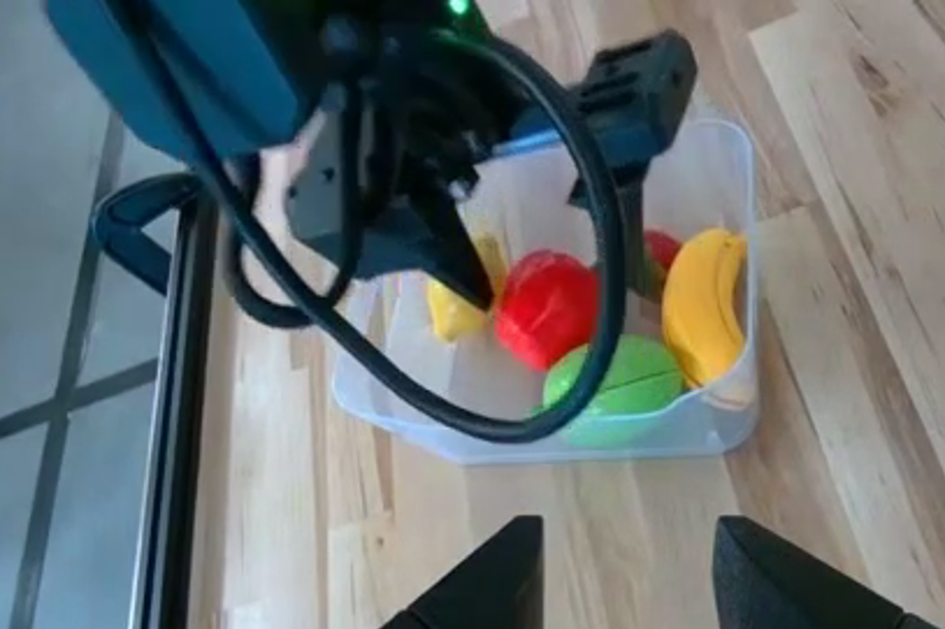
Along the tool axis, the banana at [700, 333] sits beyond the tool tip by 0.235 meters.
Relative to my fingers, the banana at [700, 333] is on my right.
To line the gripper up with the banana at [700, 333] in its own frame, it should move 0.045 meters to the right and 0.021 meters down.
